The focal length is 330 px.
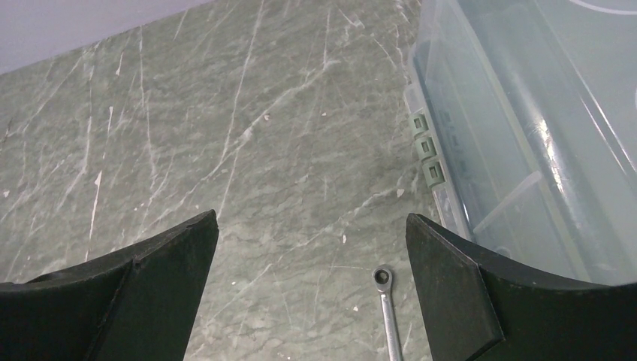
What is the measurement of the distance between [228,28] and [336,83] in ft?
0.713

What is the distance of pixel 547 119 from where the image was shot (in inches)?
4.87

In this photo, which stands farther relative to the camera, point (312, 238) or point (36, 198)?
point (36, 198)

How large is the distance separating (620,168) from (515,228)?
53 millimetres

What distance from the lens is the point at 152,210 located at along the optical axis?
414 mm

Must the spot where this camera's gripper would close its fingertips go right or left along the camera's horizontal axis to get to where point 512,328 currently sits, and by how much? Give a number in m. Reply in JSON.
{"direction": "right", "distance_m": 0.044}

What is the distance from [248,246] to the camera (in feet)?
1.188

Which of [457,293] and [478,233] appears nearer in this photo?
[457,293]

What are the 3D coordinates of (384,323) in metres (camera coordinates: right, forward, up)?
(0.055, 0.298, -0.133)

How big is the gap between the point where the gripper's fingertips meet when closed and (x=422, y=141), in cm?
12.0

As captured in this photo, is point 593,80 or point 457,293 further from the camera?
point 593,80

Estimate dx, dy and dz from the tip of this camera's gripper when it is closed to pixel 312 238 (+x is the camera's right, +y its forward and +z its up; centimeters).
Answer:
(-0.6, 19.6, -4.4)

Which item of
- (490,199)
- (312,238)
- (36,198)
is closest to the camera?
(490,199)

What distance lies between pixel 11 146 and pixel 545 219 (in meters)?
0.741

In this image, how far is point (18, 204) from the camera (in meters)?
0.485

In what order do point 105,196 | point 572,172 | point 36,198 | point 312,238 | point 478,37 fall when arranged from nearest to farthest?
point 572,172 < point 478,37 < point 312,238 < point 105,196 < point 36,198

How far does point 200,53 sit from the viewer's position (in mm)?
496

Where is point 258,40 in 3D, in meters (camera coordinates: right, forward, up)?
(-0.097, 0.473, 0.202)

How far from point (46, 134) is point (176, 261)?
589 millimetres

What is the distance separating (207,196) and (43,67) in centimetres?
48.4

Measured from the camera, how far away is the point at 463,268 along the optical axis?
87mm

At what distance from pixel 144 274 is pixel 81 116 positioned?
0.561 m

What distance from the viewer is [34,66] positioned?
0.606 meters

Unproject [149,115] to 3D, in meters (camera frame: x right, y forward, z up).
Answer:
(-0.257, 0.478, 0.094)

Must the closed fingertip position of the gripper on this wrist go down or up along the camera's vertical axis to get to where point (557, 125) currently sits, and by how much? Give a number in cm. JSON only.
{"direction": "up", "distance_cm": 3.9}

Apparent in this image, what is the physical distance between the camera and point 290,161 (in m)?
0.387

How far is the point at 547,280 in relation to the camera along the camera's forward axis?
0.071 m
